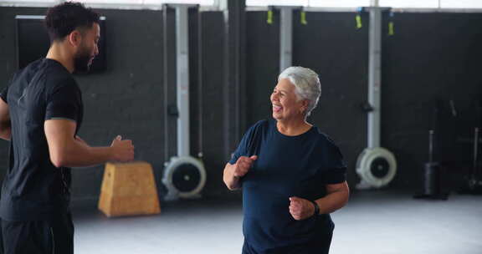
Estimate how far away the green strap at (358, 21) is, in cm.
753.5
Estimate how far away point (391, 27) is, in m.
7.674
